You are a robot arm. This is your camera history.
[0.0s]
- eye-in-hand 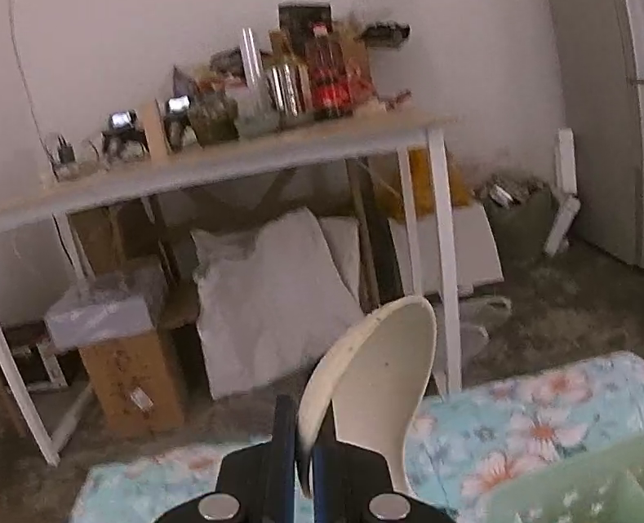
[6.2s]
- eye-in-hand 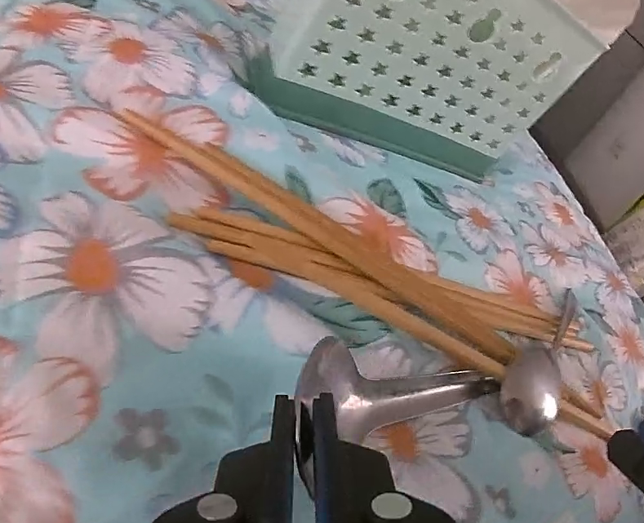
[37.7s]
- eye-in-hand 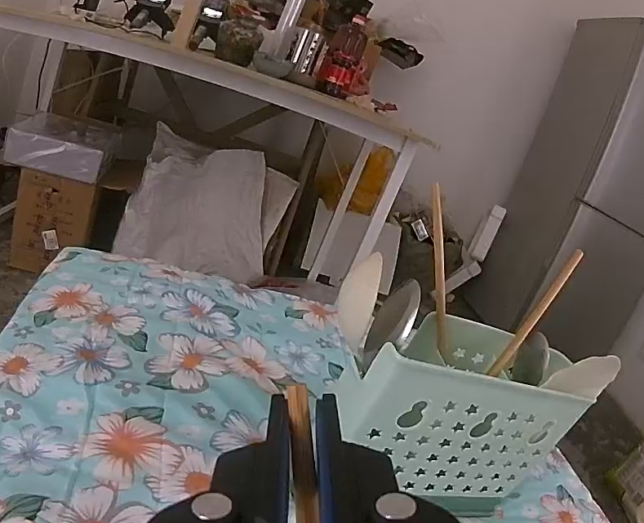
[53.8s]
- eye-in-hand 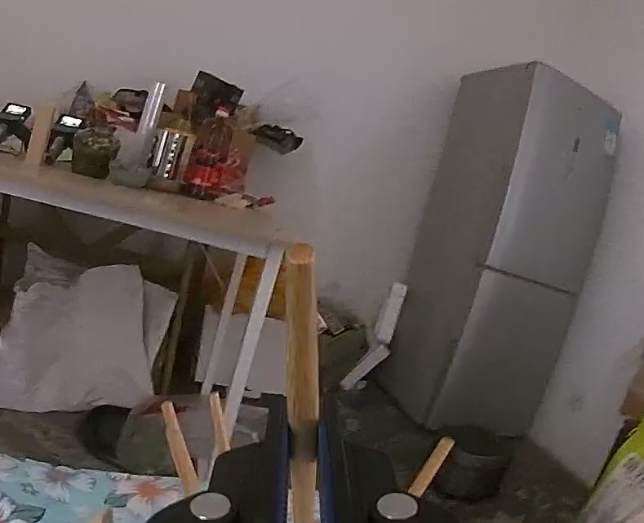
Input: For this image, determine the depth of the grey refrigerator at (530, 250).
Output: around 1.96 m
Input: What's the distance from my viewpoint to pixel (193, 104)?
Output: around 1.75 m
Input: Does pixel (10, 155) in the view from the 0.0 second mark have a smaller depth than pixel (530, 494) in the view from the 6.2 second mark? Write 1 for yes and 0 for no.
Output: 0
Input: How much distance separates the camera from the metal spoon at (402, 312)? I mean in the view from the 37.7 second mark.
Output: around 0.29 m
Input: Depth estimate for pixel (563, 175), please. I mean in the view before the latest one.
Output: around 2.04 m
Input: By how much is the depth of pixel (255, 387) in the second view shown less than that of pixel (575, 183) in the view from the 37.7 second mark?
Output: 1.79 m
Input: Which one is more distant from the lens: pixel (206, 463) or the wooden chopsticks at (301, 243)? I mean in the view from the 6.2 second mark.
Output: the wooden chopsticks at (301, 243)
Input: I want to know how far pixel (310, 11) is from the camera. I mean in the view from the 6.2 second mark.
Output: around 0.23 m
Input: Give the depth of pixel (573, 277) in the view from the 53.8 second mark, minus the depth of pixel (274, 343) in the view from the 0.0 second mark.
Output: 0.57 m
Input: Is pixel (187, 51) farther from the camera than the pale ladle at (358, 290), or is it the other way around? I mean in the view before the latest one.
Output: pixel (187, 51)
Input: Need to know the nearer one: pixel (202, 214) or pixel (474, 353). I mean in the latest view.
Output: pixel (202, 214)
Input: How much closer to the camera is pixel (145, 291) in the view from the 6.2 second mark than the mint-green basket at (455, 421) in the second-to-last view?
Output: 0.15 m
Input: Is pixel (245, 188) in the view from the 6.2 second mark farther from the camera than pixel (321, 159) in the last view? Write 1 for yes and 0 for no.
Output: 0
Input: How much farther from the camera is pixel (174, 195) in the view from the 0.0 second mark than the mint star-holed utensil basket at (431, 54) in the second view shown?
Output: 1.84 m
